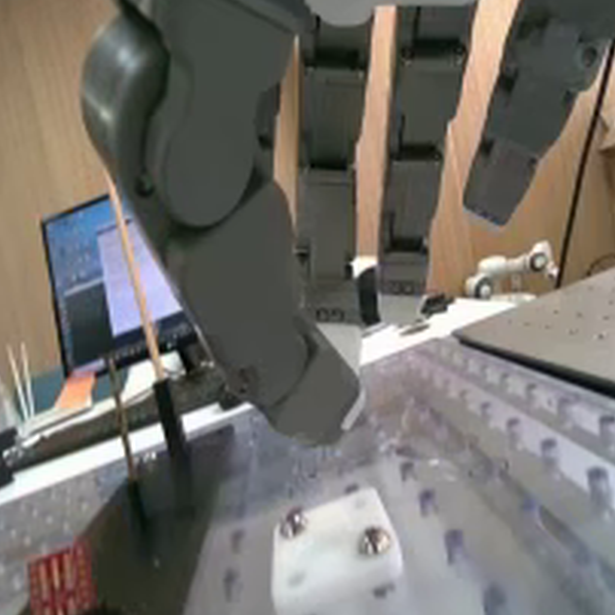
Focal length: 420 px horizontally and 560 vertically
The scene depth at pixel (83, 217) is 3.5 feet.
Relative to the camera, pixel (31, 41) sits at a depth of 9.0 feet.
Between pixel (430, 549) and pixel (464, 226), the greater distance from the camera belongs to pixel (464, 226).
The scene depth at pixel (576, 251) is 9.2 feet.
